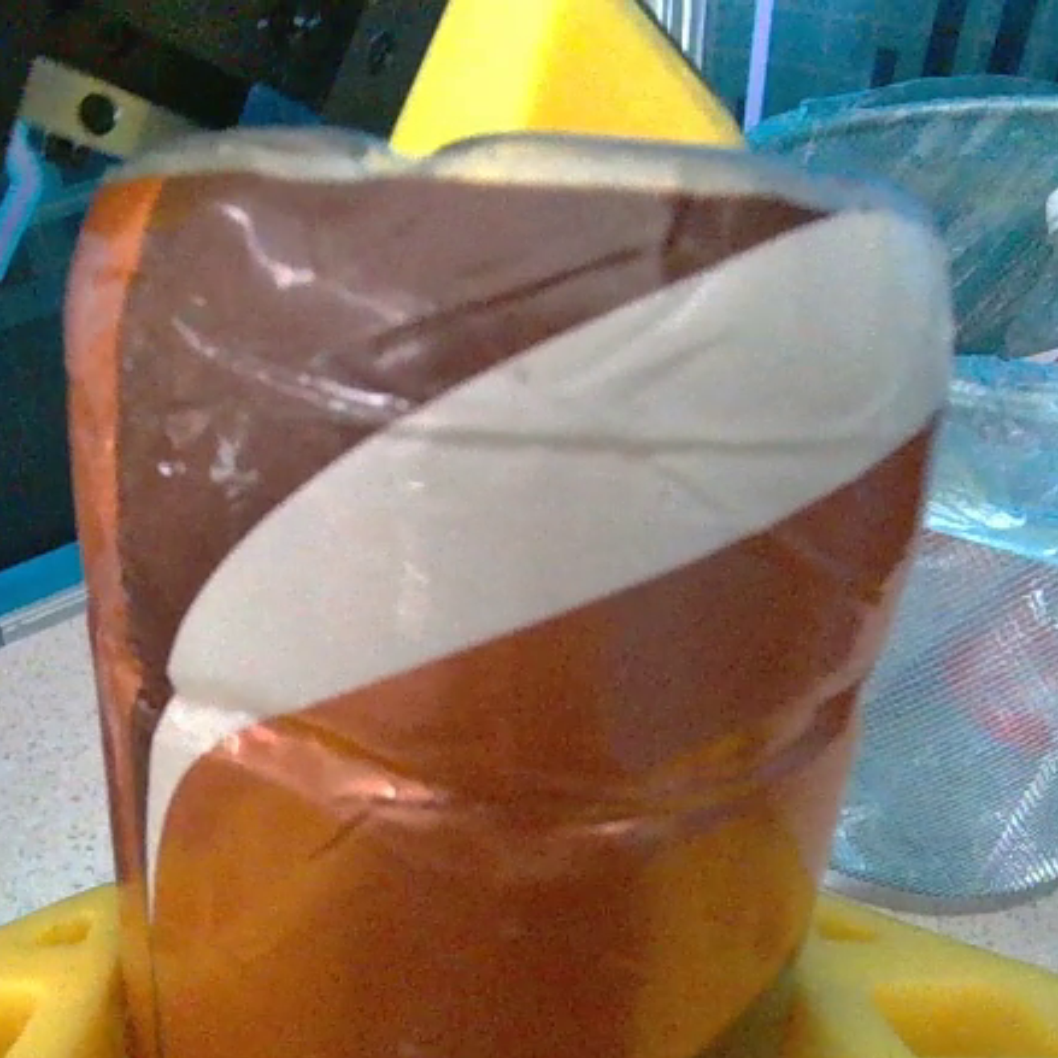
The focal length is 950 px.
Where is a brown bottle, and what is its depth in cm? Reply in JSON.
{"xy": [497, 459], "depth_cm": 4.6}
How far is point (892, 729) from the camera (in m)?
0.362
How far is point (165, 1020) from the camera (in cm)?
6.5
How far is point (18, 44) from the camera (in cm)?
11.3
